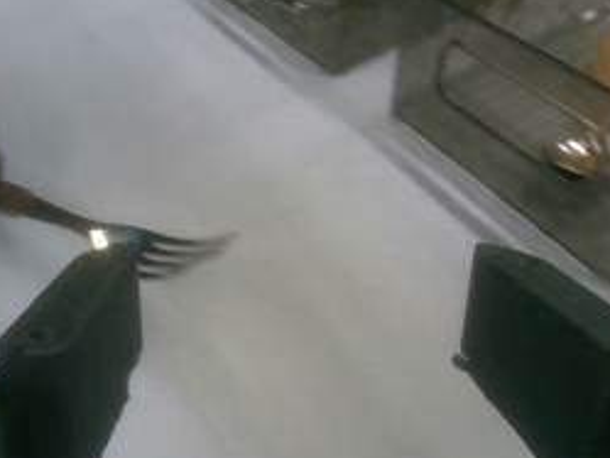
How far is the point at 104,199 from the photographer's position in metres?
0.264

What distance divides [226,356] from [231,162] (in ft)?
0.368

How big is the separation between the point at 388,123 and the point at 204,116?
10.4 centimetres

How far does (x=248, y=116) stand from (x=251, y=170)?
0.146ft

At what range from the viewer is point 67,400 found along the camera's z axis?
0.063 metres

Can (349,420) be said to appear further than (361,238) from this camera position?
No

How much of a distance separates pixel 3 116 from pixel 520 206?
291mm

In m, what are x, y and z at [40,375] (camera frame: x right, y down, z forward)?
(-0.032, 0.018, 0.062)

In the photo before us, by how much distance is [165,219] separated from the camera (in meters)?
0.257

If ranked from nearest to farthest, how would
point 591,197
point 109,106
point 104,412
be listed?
point 104,412, point 591,197, point 109,106

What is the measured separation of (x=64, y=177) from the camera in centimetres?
27.4

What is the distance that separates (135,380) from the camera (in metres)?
0.203

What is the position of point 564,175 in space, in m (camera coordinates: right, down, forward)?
(0.105, -0.022, 0.228)

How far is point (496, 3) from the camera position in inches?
11.97

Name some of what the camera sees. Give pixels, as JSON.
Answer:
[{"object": "fork", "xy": [138, 243]}]

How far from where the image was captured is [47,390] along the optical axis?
0.062m

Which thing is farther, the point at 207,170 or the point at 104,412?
the point at 207,170

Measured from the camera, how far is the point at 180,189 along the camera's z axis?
26.9 cm
